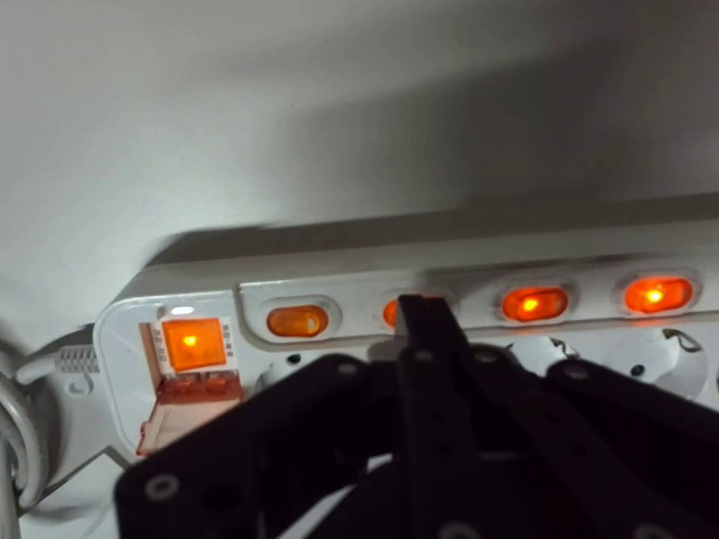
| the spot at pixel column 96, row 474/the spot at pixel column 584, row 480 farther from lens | the spot at pixel column 96, row 474 |
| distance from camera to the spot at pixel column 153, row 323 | 19.3 centimeters |
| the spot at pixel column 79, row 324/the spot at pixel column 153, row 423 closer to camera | the spot at pixel column 153, row 423 |
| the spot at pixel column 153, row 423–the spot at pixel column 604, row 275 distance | 16.3 centimeters |
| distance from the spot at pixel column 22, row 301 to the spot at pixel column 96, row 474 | 9.2 centimeters |
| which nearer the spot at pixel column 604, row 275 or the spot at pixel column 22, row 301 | the spot at pixel column 604, row 275 |
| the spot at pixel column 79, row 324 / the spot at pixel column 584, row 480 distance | 21.9 centimeters |
